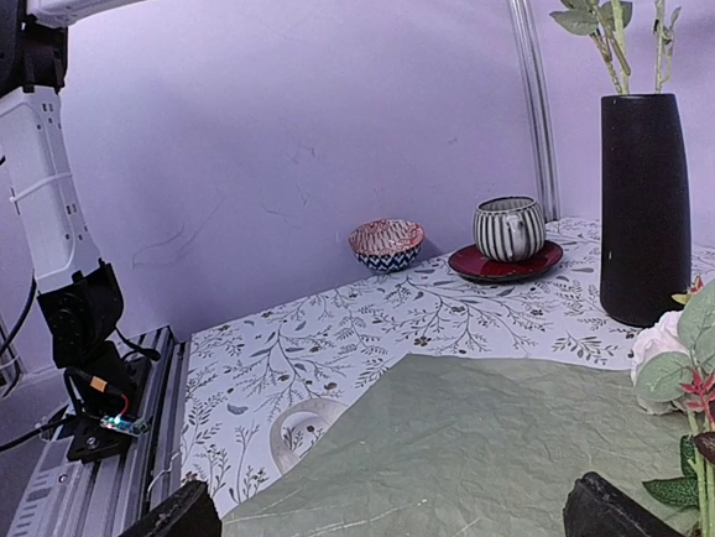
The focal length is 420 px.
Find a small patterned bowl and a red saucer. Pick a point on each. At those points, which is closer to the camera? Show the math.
Small patterned bowl: at (386, 244), depth ≈ 64.3 cm
Red saucer: at (465, 261), depth ≈ 58.3 cm
Comparison: 58.3 < 64.3
Closer to the camera: red saucer
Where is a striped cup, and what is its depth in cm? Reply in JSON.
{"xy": [510, 224], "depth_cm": 50.4}
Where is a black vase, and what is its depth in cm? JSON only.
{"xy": [647, 244], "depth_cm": 31.8}
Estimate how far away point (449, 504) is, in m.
0.209
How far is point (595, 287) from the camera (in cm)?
45.0
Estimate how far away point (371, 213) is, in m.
0.677
